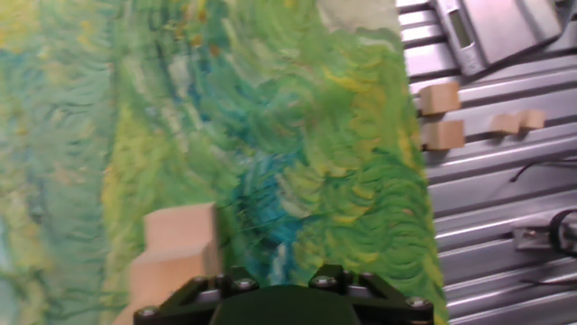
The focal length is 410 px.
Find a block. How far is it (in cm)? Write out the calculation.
Position in the image: (439, 95)
Endpoints: (437, 84), (442, 112)
Size in pixels = √((442 − 437)² + (112 − 84)²) = 28 px
Physical size ≈ 3.2 cm
Distance = focal length × physical size / size in pixels = 410 × 3.2 / 28 = 46.9 cm
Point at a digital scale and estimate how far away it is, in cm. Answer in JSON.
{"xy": [496, 28], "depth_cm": 46.1}
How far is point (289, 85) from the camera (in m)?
0.455
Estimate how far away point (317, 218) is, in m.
0.458
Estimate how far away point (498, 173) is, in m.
0.482
